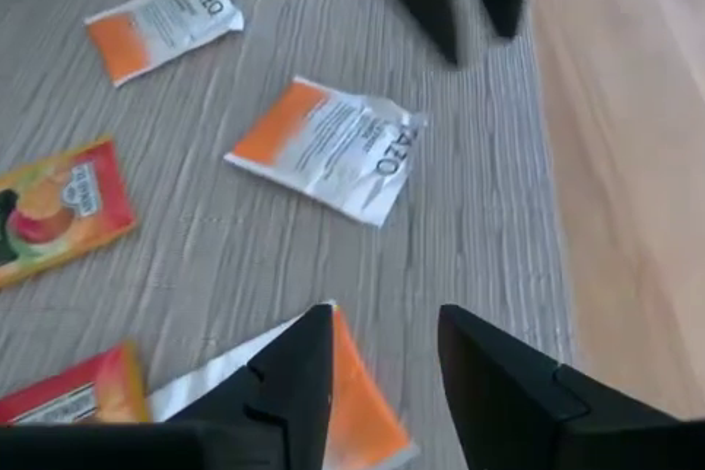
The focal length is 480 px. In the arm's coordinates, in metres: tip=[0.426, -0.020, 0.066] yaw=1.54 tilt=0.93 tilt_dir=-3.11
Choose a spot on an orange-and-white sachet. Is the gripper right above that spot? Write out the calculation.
Orange-and-white sachet: pixel (348, 403)
Where the gripper would land: (395, 402)
Gap right in the image ≈ -0.017 m
Gap up in the image ≈ -0.001 m
Image right, in the arm's axes = (cos(yaw), sin(yaw)) = (cos(1.54), sin(1.54)) = (0.031, 1.000)
Image up, in the arm's axes = (-sin(yaw), cos(yaw)) = (-1.000, 0.031)
Move = gap right · image right + gap up · image up = -0.017 · (0.031, 1.000) + (-0.001) · (-1.000, 0.031) = (0.000, -0.017) m
Target = tip + move = (0.426, -0.020) + (0.000, -0.017) = (0.426, -0.037) m
Length of the move = √(0.000² + (-0.017)²) = 0.017 m
Lined up (within 0.02 m)? 0.017 < 0.02, so yes
